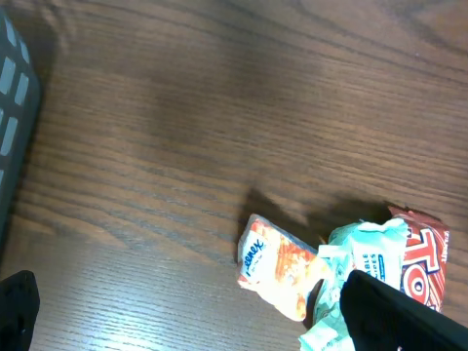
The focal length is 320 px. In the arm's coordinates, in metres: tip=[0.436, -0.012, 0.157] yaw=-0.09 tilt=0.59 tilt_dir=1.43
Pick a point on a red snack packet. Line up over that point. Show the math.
Red snack packet: at (423, 276)
Where the gripper would land: (180, 244)
Gap right in the image ~ 0.186 m
Gap up in the image ~ -0.021 m
Image right, in the arm's axes = (cos(yaw), sin(yaw)) = (cos(-0.09), sin(-0.09)) = (0.996, -0.090)
Image up, in the arm's axes = (-sin(yaw), cos(yaw)) = (0.090, 0.996)
Move = gap right * image right + gap up * image up = 0.186 * (0.996, -0.090) + (-0.021) * (0.090, 0.996) = (0.183, -0.038) m
Target = tip + move = (0.436, -0.012) + (0.183, -0.038) = (0.619, -0.050) m
Length of the move = sqrt(0.183**2 + (-0.038)**2) = 0.187 m
Lined up before the move (within 0.02 m)? 0.187 >= 0.02, so no
